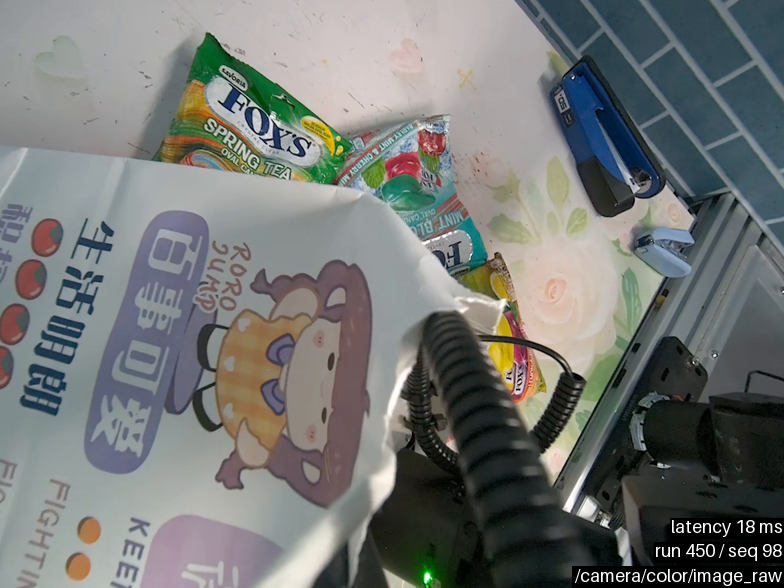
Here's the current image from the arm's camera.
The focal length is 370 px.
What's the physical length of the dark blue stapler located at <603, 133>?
Around 14.8 centimetres, longest side.
